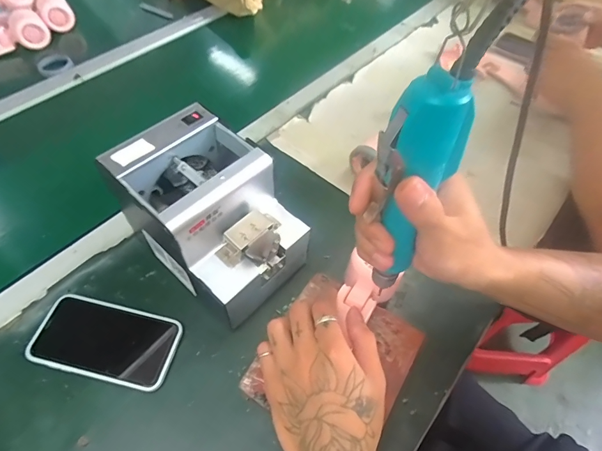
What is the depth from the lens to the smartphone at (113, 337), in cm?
39.4
